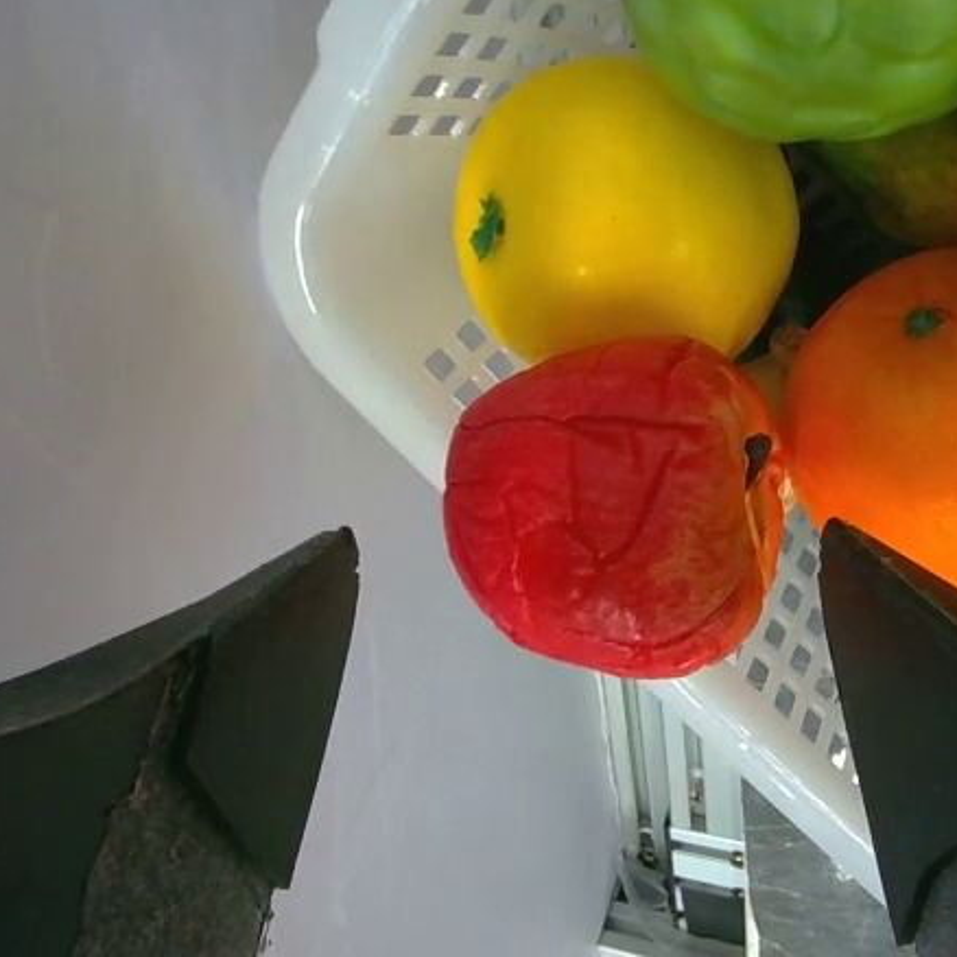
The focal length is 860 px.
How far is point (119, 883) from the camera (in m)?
0.074
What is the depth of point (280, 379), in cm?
19.6
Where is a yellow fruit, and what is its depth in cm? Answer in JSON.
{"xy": [619, 204], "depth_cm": 16.9}
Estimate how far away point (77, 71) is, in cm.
14.1
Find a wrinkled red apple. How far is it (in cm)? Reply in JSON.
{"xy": [619, 503], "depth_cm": 14.2}
